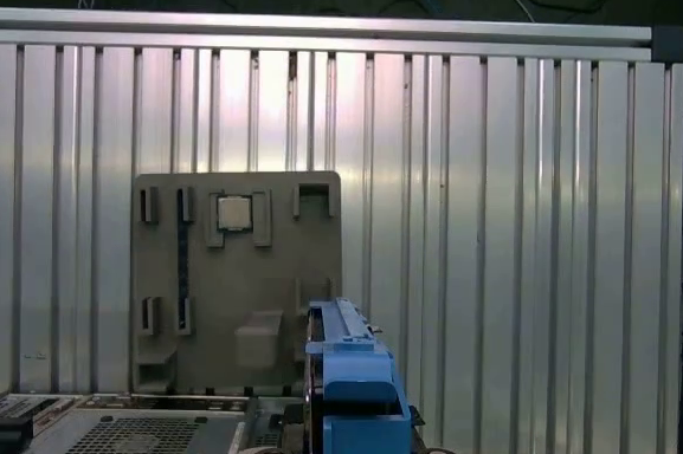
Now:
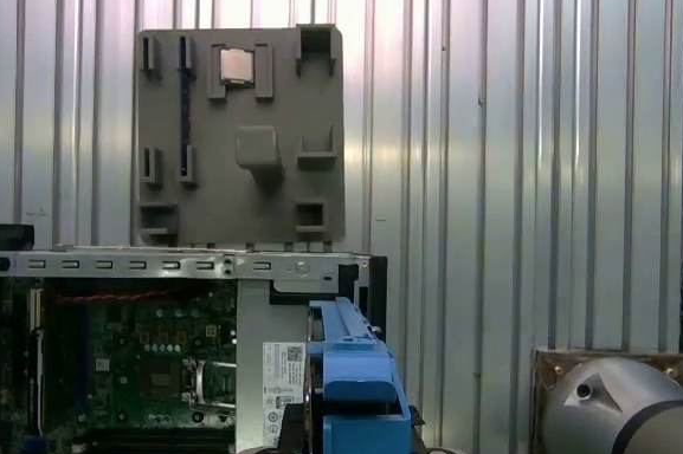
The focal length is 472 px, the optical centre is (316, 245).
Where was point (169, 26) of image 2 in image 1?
[167, 169]
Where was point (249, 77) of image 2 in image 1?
[246, 224]
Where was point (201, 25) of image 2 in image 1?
[199, 167]
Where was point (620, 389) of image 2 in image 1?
out of view
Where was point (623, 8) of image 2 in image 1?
[620, 143]
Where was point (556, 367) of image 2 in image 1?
out of view
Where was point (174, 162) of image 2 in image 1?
[172, 310]
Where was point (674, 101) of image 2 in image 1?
[672, 235]
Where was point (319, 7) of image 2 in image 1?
[316, 148]
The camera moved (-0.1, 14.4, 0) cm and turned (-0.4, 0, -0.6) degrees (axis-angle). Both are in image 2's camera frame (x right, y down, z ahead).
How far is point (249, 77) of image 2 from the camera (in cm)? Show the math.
In image 1: (246, 224)
Lens distortion: small
Corrected for the turn = (246, 224) rotated by (0.4, 0, 0.6) degrees = (246, 220)
Parallax in y = 220 − 77 = 143 px
Pixels from centre = 220 − 245 = -25 px
Depth = (focal length × move down − pixels from centre × move ahead) ÷ parallax = (472 × 14.4 − (-25) × 0) ÷ 143 = (6796.8 − 0) ÷ 143 = 6796.8 ÷ 143 = 47.5 cm
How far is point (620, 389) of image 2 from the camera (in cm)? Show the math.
In image 1: out of view, so can't triangulate
Depth by eye ≈ 43.1 cm
